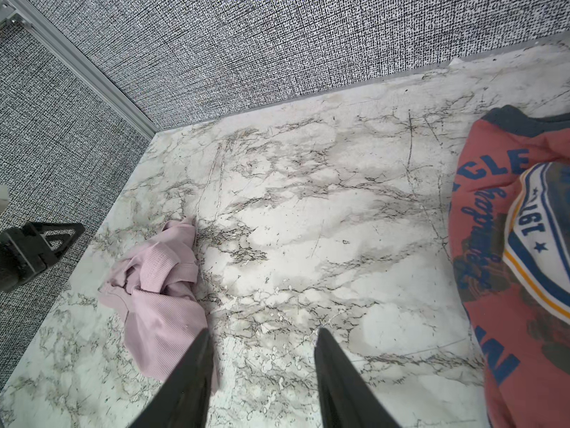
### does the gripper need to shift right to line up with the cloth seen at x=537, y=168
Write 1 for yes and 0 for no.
1

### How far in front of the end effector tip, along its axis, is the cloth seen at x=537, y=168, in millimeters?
127 mm

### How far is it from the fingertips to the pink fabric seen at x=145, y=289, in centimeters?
31.1 cm

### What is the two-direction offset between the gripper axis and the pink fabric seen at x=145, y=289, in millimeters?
left by 171 mm; down by 168 mm

